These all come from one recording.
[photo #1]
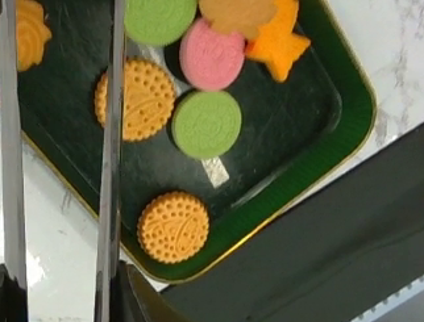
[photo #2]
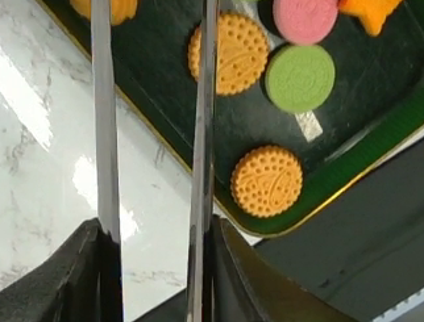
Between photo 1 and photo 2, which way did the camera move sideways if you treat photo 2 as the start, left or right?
Right
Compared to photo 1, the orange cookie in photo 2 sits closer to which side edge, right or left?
Right
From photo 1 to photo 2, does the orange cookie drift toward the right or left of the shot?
Right
